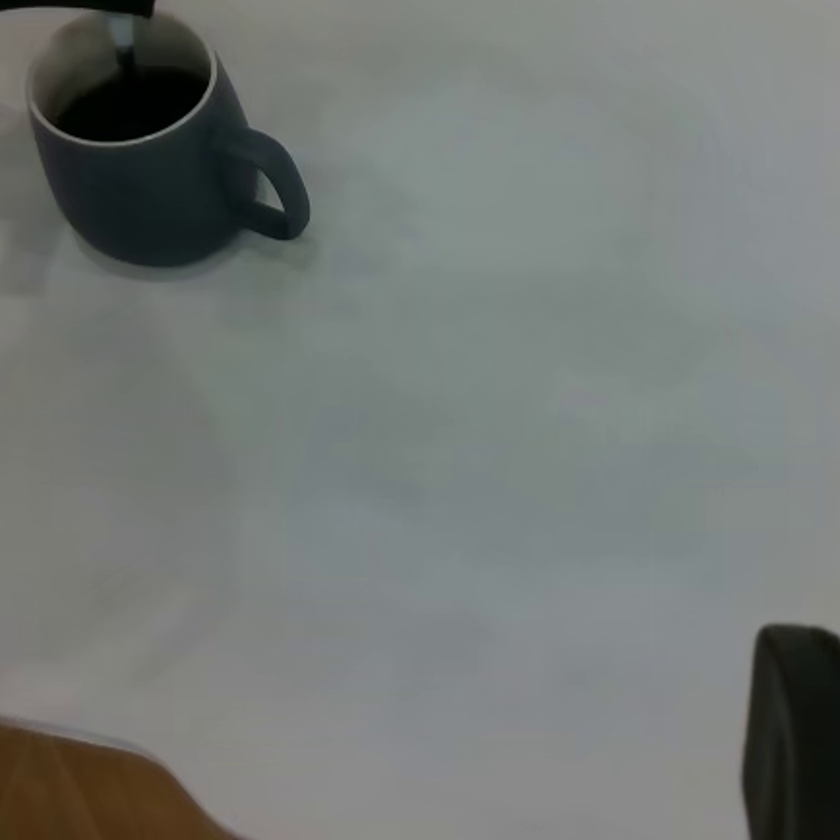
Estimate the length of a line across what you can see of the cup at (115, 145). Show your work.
Actual size ~ 9.0 cm
Endpoints: (43, 163), (242, 114)
Size in the image = sqrt((242 - 43)**2 + (163 - 114)**2) = 205 px
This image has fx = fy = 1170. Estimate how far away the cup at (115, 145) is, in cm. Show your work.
Distance from the camera = focal length * actual size / size in the image = 1170 * 9.0 / 205 = 51.4 cm
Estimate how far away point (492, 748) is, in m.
0.459
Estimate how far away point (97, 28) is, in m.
0.530
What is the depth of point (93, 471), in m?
0.516
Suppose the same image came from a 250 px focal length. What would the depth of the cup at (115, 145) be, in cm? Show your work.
Distance from the camera = focal length * actual size / size in the image = 250 * 9.0 / 205 = 11.0 cm
